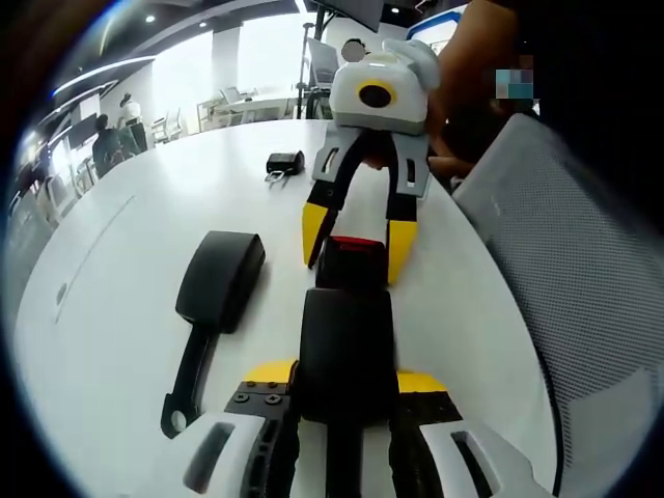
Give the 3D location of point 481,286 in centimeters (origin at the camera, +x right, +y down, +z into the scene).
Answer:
(13.3, 2.1, 17.8)

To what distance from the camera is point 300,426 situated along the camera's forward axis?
9.9cm

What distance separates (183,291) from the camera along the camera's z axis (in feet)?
0.40

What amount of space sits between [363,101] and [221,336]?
0.637ft

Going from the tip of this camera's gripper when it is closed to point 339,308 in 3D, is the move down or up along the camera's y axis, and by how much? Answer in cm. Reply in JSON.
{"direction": "up", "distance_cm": 3.6}

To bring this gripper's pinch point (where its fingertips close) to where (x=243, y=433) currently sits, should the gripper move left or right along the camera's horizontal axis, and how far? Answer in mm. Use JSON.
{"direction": "left", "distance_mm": 33}

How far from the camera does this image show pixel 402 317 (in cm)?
15.3

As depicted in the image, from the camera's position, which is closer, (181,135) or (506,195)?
(506,195)

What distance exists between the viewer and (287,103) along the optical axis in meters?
1.39

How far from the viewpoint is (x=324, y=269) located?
0.15 m

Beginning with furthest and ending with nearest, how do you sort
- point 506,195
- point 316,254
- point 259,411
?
point 506,195 > point 316,254 > point 259,411

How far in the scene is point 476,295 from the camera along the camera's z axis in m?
0.17

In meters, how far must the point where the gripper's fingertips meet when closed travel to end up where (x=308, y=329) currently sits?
0.03

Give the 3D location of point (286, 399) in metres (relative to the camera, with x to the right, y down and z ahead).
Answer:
(-0.021, 0.051, 0.071)

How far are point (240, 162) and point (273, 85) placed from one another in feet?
12.18

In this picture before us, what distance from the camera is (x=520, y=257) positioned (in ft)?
0.63

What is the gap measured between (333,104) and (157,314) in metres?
0.22

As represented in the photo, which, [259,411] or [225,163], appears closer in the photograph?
[259,411]

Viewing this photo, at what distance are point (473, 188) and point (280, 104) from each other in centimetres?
178.2

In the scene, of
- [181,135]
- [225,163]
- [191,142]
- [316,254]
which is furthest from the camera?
[181,135]

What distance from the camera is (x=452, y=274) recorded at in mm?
185

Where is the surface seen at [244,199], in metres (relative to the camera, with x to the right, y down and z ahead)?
(-0.119, -0.080, 0.242)

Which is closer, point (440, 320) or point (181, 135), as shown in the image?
point (440, 320)

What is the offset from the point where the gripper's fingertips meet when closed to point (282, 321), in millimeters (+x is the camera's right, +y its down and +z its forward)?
(-44, -20, 29)

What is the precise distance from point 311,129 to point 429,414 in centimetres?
60.0

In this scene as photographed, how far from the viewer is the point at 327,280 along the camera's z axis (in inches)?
5.77

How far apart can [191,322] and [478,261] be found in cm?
26.2
